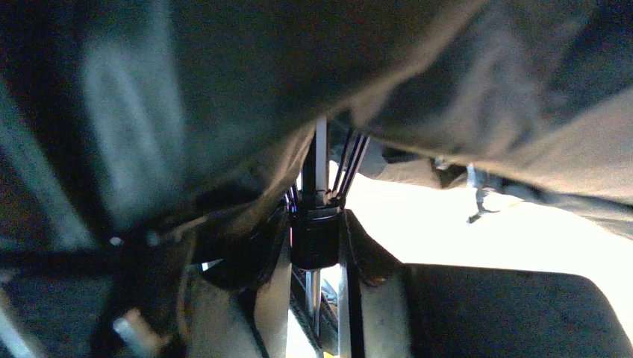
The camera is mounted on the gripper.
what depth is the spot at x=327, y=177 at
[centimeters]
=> 12.8
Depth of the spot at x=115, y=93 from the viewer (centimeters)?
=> 7.2
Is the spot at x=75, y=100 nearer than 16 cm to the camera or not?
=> Yes
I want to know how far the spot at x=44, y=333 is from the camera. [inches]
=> 1.2
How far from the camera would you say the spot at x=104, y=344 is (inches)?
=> 1.2
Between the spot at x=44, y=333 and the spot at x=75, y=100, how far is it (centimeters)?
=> 5.8
